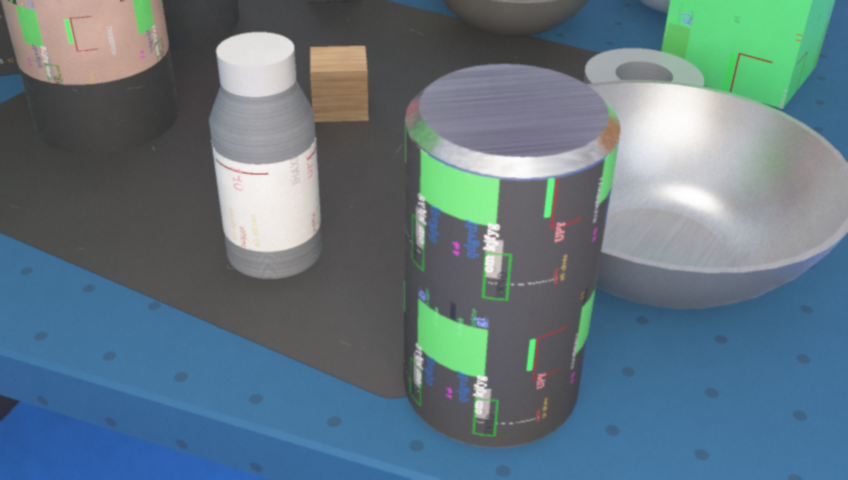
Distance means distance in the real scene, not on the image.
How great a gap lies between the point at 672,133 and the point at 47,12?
11.92 inches

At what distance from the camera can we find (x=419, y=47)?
60.2 centimetres

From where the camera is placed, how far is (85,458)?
1235 millimetres

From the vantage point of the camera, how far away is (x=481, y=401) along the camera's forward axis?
325mm

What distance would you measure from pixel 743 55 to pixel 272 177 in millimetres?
298

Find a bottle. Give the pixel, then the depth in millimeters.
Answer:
[265,158], 381 millimeters

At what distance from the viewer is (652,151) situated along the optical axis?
469mm

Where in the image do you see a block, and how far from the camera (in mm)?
(339, 83), 513 mm

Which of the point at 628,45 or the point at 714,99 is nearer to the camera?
the point at 714,99

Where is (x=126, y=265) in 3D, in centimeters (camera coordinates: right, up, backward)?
(-13.1, -1.1, -42.3)

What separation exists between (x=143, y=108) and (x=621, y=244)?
0.251m

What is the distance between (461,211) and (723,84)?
1.087 feet

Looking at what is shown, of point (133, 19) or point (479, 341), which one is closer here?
point (479, 341)

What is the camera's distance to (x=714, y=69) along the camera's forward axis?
55.7cm

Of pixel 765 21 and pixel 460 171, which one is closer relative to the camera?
pixel 460 171

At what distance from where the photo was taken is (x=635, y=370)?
0.377m

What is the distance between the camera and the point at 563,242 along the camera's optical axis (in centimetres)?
28.8

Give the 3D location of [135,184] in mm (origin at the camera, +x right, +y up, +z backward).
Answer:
(-142, 27, -474)

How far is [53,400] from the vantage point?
0.386 m
